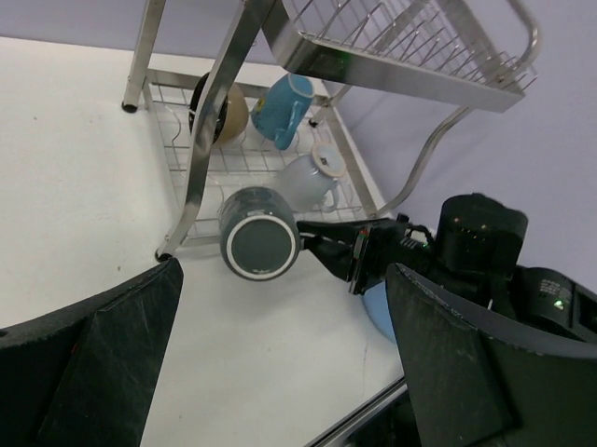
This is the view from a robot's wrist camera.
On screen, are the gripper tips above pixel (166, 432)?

yes

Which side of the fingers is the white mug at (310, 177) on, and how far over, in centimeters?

right 2.1

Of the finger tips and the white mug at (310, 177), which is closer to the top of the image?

the white mug at (310, 177)

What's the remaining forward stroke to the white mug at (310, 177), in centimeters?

33.6

